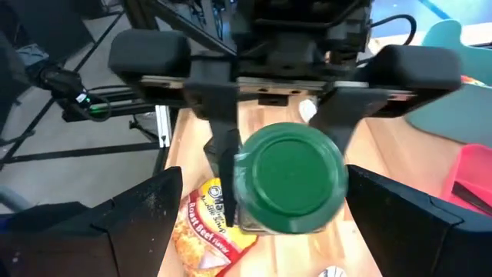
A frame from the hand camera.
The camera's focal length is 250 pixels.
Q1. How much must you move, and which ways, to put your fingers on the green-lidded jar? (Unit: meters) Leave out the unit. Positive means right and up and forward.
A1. [0.007, 0.008, -0.010]

